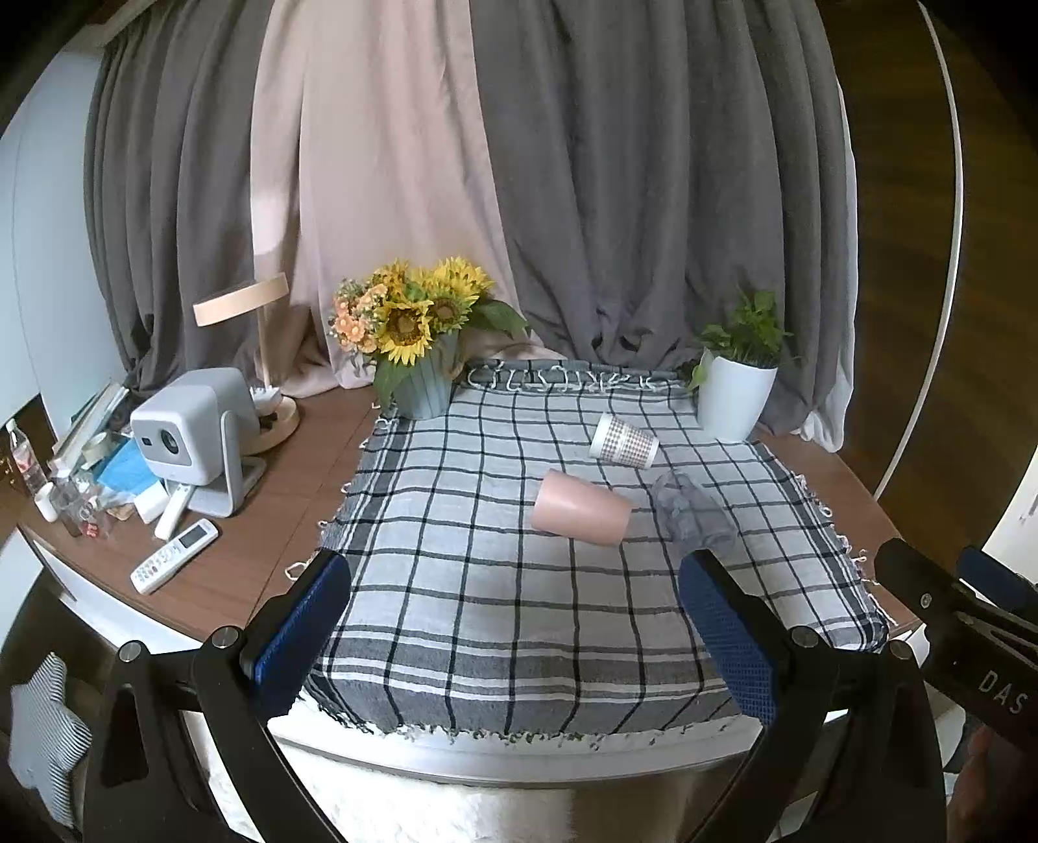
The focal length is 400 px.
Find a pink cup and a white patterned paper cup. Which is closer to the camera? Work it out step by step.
Pink cup: at (579, 508), depth ≈ 43.5 cm
White patterned paper cup: at (623, 441), depth ≈ 55.8 cm
Compare the depths: 43.5 < 55.8
Answer: pink cup
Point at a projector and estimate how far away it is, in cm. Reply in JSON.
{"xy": [189, 435], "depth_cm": 38.0}
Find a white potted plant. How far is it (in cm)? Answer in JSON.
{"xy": [737, 396], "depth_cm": 59.1}
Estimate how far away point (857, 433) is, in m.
0.560
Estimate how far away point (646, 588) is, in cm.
40.0
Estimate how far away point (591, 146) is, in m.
0.524
